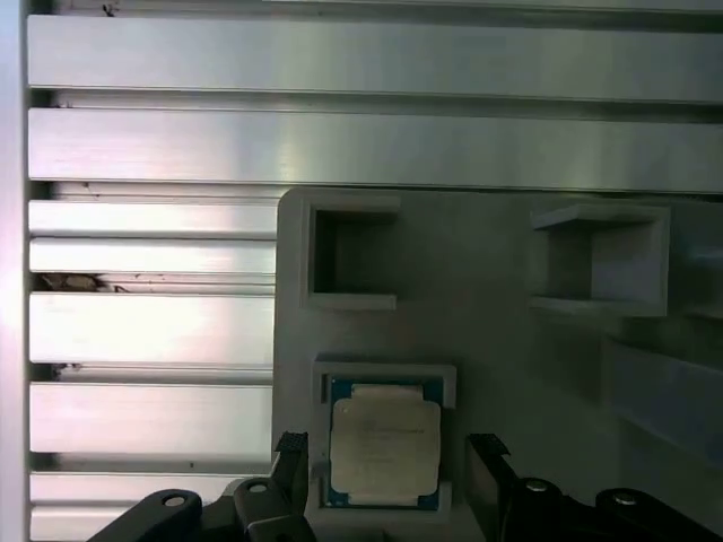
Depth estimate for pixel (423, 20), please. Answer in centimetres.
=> 19.3 cm or so.
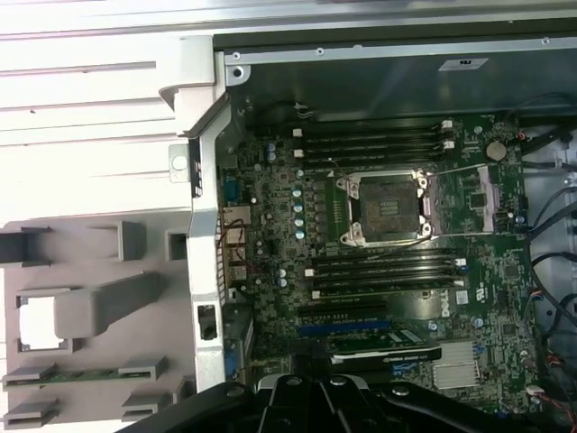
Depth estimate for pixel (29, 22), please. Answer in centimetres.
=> 37.7 cm or so.
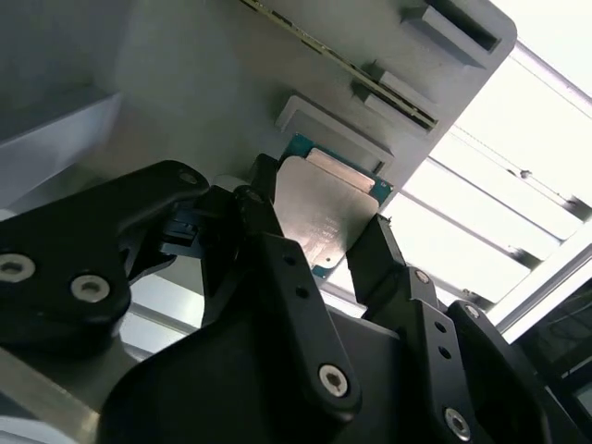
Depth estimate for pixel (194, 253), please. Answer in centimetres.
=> 10.6 cm or so.
